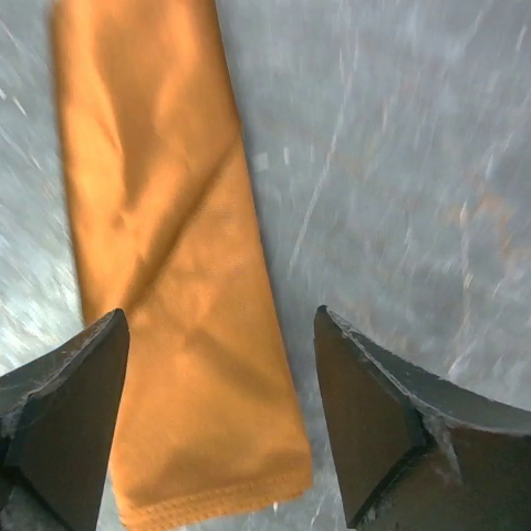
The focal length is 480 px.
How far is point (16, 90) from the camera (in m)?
0.239
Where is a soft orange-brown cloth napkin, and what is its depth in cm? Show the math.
Pixel: (209, 454)
Edge pixels: (77, 272), (258, 234)
Span in pixels = sqrt((258 - 77)^2 + (272 - 234)^2) = 185 px
Physical span: about 8.5 cm
Distance = focal length * physical span / span in pixels = 480 * 8.5 / 185 = 22.1 cm
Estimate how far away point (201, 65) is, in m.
0.213
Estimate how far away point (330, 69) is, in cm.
23.9
